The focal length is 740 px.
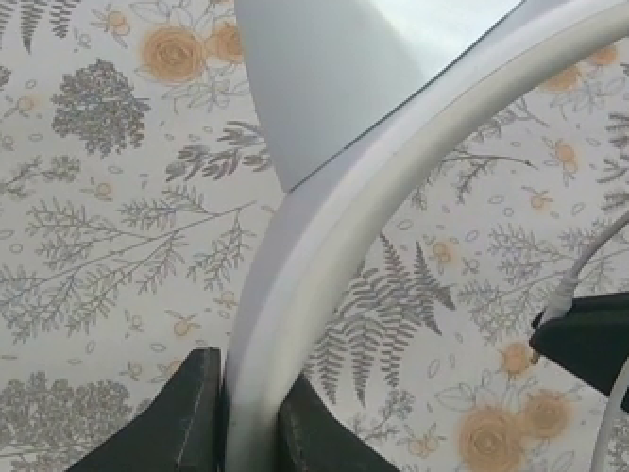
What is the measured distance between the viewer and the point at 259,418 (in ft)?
0.374

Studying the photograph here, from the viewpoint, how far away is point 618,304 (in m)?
0.242

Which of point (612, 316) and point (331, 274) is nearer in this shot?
point (331, 274)

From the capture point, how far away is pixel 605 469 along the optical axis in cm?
47.1

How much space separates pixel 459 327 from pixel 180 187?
19.5cm

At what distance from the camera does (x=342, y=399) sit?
443 mm

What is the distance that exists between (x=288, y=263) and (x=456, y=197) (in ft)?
1.308

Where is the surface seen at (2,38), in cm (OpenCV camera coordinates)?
(-19.4, -12.3, 45.2)

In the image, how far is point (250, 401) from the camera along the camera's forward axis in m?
0.113

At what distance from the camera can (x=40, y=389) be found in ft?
1.326

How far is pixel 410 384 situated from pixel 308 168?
35.9cm

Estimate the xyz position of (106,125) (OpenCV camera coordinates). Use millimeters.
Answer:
(-129, -68, 454)

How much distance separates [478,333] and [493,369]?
0.079 ft

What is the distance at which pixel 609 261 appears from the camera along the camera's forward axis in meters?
0.509

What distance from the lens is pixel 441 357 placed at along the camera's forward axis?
18.29 inches

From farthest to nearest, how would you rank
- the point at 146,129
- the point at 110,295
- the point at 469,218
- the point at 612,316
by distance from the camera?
the point at 469,218 → the point at 146,129 → the point at 110,295 → the point at 612,316

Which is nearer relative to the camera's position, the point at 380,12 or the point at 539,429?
the point at 380,12

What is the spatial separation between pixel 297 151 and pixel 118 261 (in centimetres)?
33.7

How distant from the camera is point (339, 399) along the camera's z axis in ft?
1.453

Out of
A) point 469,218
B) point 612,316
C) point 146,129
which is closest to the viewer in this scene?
point 612,316

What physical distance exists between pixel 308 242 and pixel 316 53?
28 mm

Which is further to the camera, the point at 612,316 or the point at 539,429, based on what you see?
the point at 539,429

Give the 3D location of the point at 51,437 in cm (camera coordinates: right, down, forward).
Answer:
(-14.7, 11.3, 39.9)
